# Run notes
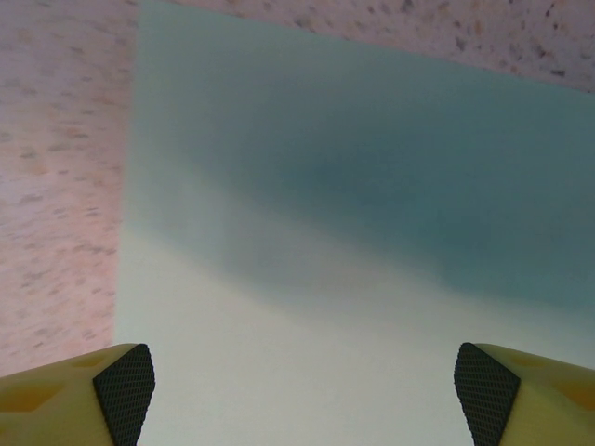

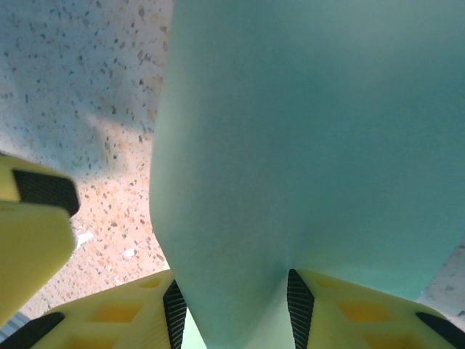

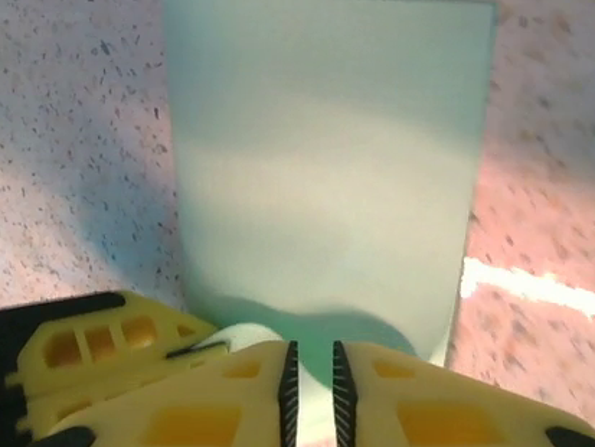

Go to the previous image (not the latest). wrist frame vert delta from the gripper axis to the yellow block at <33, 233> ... 3 centimeters up
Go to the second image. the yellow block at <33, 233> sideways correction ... 5 centimeters left
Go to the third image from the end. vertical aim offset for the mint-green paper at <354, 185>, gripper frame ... 3 centimeters up
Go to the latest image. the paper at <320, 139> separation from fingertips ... 7 centimeters
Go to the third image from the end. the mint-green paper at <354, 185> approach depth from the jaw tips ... 4 centimeters
